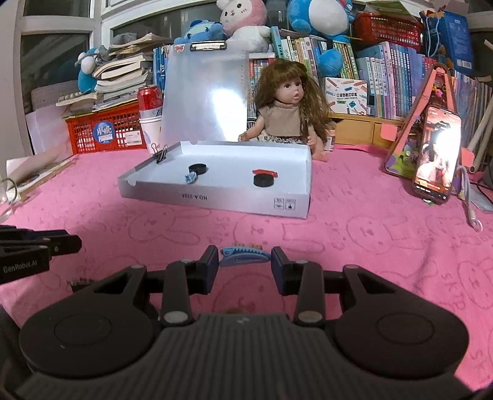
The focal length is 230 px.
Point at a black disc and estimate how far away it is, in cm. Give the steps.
Location: (261, 179)
Endpoints: (253, 179), (273, 181)
Apparent size = √((273 − 253)² + (181 − 179)²) = 20 px
Physical size ≈ 3.2 cm
Depth = focal length × physical size / apparent size = 230 × 3.2 / 20 = 36.8 cm
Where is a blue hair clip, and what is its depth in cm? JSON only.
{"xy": [235, 256], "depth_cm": 14.5}
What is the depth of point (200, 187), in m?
0.300
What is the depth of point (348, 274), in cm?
8.1
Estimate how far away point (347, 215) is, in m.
0.290
